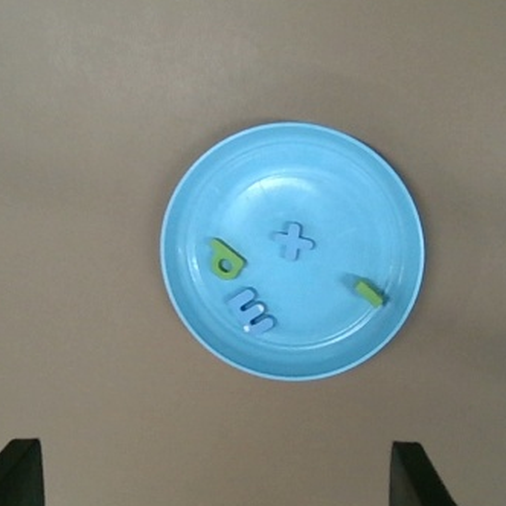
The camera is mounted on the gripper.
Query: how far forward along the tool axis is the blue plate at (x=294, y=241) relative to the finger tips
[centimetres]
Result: 30.2 cm
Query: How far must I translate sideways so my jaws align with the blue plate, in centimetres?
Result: right by 4.2 cm
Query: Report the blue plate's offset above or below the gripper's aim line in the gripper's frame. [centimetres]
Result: up by 4.4 cm
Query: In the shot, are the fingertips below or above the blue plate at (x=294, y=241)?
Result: below
